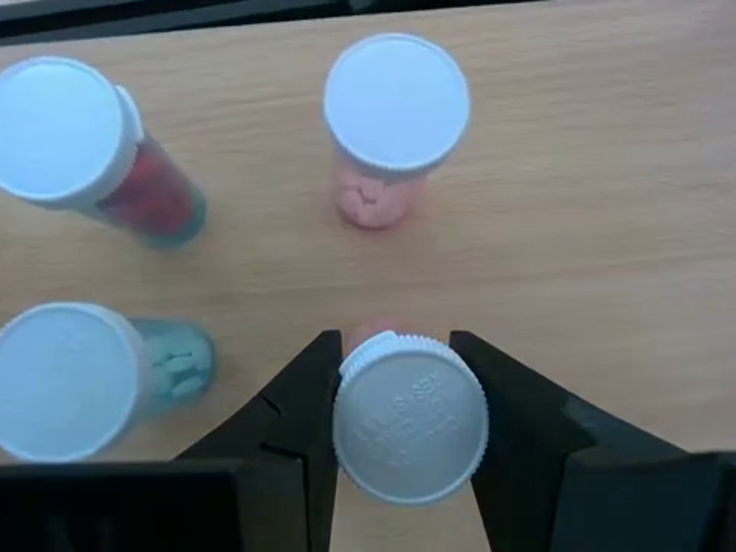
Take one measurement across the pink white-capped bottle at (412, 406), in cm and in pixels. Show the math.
Physical size ≈ 2.9 cm
Edge pixels: (399, 504), (423, 335)
Apparent size = √((423 − 399)² + (504 − 335)²) = 171 px
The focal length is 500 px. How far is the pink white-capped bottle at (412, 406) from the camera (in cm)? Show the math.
Distance = focal length × physical size ÷ apparent size = 500 × 2.9 ÷ 171 = 8.5 cm
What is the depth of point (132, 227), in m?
0.123
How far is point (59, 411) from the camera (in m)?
0.081
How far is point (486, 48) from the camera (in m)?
0.158
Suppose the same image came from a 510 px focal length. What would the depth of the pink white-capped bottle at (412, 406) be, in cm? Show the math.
Distance = focal length × physical size ÷ apparent size = 510 × 2.9 ÷ 171 = 8.6 cm
